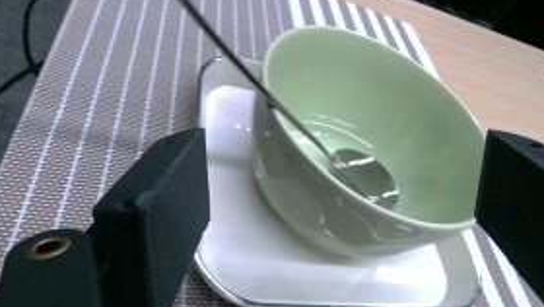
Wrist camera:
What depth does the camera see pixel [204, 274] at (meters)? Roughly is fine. approx. 0.17 meters
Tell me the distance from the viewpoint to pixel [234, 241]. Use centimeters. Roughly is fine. approx. 20 centimeters
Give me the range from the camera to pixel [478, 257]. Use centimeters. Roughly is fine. approx. 25 centimeters
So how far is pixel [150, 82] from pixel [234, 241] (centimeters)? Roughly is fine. approx. 11 centimeters
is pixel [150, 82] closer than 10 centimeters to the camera no
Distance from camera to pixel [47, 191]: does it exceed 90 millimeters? yes
